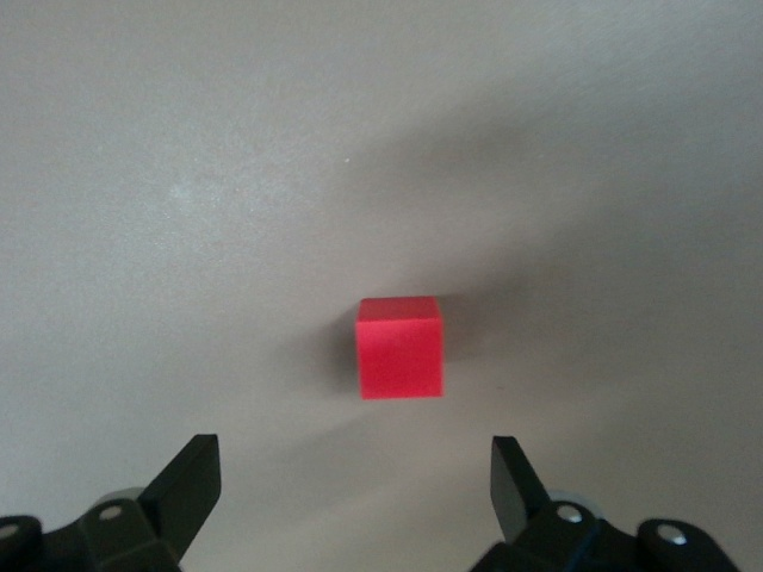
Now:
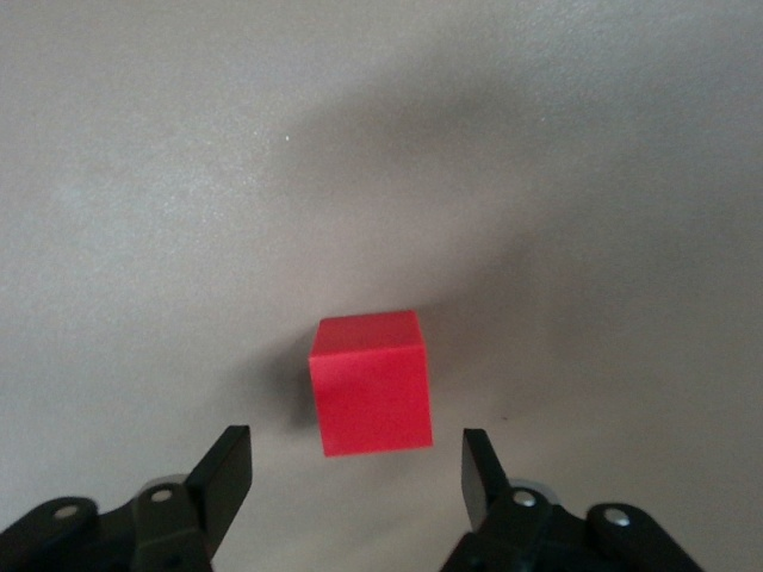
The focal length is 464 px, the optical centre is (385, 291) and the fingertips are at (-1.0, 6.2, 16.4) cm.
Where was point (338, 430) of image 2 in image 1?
[373, 378]
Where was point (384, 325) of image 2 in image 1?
[411, 304]
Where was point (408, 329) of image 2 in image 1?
[429, 307]
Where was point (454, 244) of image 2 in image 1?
[469, 247]
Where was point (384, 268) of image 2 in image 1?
[413, 262]
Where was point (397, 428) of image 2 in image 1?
[417, 380]
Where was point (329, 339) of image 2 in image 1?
[370, 310]
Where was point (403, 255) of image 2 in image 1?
[428, 253]
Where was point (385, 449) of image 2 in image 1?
[408, 396]
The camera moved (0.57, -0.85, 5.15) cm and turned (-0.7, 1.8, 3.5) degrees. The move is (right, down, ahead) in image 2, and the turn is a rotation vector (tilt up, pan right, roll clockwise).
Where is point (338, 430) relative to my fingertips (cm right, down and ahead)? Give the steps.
In image 1: (373, 378)
Lens distortion: small
Corrected for the turn = (373, 378) rotated by (0.7, -1.8, -3.5) degrees = (364, 373)
Disparity in y = 373 − 430 = -57 px
Pixels from centre = 373 − 291 = 82 px
Depth = (focal length × move down − pixels from centre × move ahead) / disparity = (464 × (-0.85) − 82 × 5.15) / (-57) = (-394.4 − 422.3) / (-57) = -816.7 / (-57) = 14.3 cm
Right of the camera = (x − centre x) × depth / focal length = (338 − 385) × 14.3 / 464 = -1.4 cm
Down from the camera = (y − centre y) × depth / focal length = (430 − 291) × 14.3 / 464 = 4.3 cm
From the fingertips = (right, down, depth) − fingertips = (-1.4, 4.3, 14.3) − (-1.0, 6.2, 16.4) = (-0.4, -1.9, -2.1) cm
Would the fingertips close on that exact spot? no
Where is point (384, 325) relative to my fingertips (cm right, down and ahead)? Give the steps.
In image 1: (411, 304)
Lens distortion: small
Corrected for the turn = (411, 304) rotated by (0.7, -1.8, -3.5) degrees = (397, 297)
Disparity in y = 297 − 325 = -28 px
Pixels from centre = 297 − 291 = 6 px
Depth = (focal length × move down − pixels from centre × move ahead) / disparity = (464 × (-0.85) − 6 × 5.15) / (-28) = (-394.4 − 30.9) / (-28) = -425.3 / (-28) = 15.2 cm
Right of the camera = (x − centre x) × depth / focal length = (384 − 385) × 15.2 / 464 = 0.0 cm
Down from the camera = (y − centre y) × depth / focal length = (325 − 291) × 15.2 / 464 = 1.1 cm
From the fingertips = (right, down, depth) − fingertips = (0.0, 1.1, 15.2) − (-1.0, 6.2, 16.4) = (1.0, -5.1, -1.2) cm
Would the fingertips close on that exact spot? no
